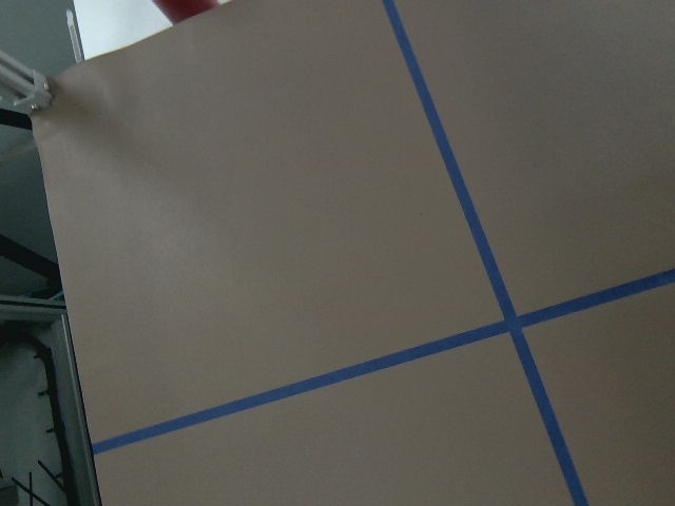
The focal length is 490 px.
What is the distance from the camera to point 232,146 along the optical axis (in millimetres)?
481

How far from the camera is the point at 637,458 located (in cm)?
36.8

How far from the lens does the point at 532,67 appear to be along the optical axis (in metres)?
0.432

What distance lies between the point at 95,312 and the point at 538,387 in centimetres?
41.1

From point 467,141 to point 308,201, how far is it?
0.499 feet

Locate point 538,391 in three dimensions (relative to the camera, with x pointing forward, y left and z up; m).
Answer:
(0.389, -0.159, -0.108)

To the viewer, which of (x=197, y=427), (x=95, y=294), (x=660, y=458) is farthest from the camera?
(x=95, y=294)

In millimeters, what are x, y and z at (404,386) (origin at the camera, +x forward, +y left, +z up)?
(411, -56, -109)

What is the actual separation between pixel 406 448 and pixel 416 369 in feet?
0.211

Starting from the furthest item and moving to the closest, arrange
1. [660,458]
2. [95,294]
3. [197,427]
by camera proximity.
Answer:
[95,294] > [197,427] > [660,458]

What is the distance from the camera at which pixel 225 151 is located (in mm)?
481

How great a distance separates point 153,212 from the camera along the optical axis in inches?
19.16

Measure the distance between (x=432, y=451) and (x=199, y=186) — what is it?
12.69 inches

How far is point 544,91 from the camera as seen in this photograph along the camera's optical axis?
0.426 metres

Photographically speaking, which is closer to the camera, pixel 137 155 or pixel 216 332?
pixel 216 332

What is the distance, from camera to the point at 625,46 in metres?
0.417

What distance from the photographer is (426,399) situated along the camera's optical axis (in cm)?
40.6

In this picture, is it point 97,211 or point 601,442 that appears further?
point 97,211

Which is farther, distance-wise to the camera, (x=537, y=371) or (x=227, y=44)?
(x=227, y=44)

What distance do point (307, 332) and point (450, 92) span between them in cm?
25.2

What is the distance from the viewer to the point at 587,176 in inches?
16.01

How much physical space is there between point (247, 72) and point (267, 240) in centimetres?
17.5

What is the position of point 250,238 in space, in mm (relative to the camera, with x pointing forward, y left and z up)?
(461, 82, 16)
